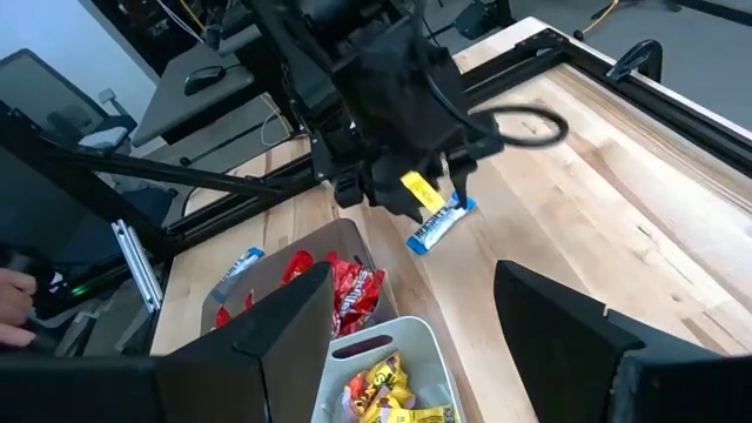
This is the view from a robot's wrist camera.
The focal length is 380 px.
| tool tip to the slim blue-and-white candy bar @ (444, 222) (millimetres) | 352 |
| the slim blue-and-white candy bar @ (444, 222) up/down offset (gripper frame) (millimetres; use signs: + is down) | 117 |
